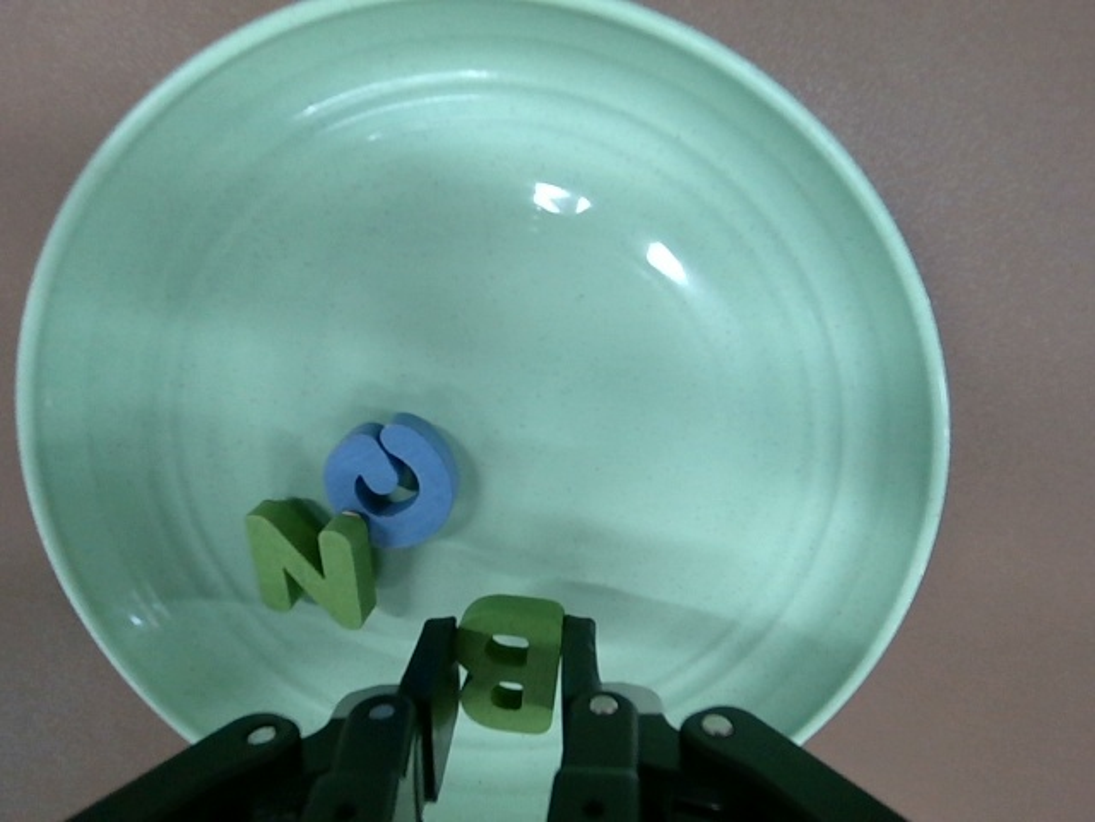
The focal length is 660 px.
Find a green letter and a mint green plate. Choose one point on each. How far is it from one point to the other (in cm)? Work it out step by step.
Green letter: at (298, 557), depth: about 15.8 cm
Mint green plate: at (544, 226), depth: about 14.5 cm
Offset across the image: about 9.6 cm
Depth offset = 15.8 - 14.5 = 1.3 cm
Total distance = sqrt(offset across the image^2 + depth offset^2) = sqrt(9.6^2 + 1.3^2) = 9.7 cm
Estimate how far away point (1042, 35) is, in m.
0.135
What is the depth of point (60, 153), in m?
0.148
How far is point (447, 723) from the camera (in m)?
0.141
